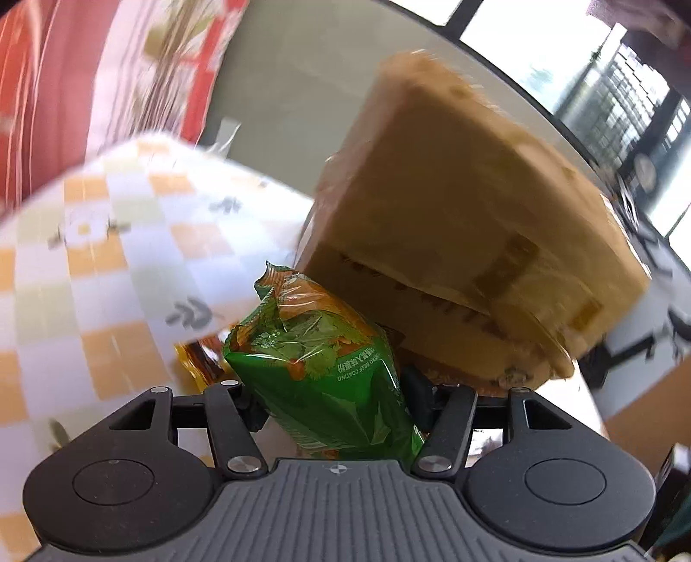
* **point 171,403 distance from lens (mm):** 83
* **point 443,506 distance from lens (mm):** 47
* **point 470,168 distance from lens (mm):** 163
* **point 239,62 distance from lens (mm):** 1029
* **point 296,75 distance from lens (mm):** 1092
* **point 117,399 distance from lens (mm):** 163
